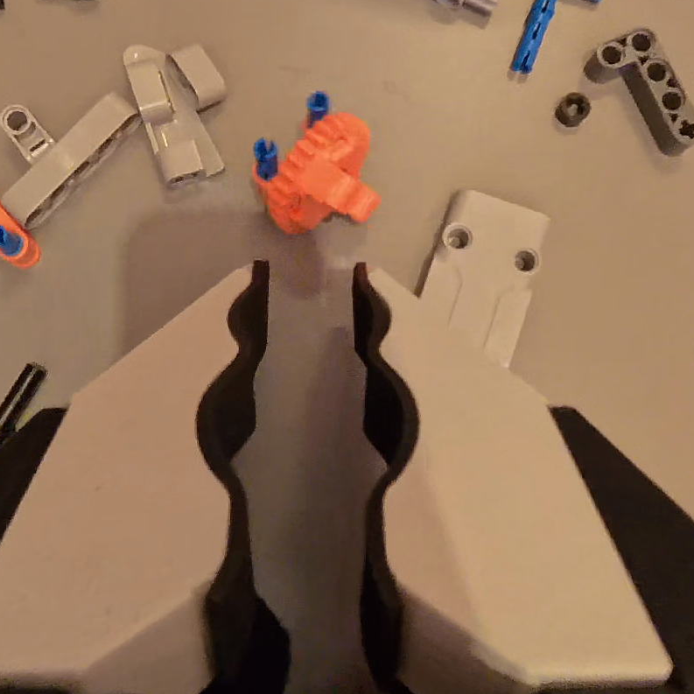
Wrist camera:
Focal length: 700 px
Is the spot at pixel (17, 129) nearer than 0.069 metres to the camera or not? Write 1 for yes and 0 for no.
0
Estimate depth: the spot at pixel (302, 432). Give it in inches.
6.5 inches
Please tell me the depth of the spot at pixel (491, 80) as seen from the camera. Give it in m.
0.178 metres
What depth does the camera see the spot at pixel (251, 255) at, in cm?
17.0 centimetres
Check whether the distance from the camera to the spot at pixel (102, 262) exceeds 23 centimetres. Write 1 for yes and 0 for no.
0
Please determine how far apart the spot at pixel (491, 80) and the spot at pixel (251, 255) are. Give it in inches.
2.9 inches
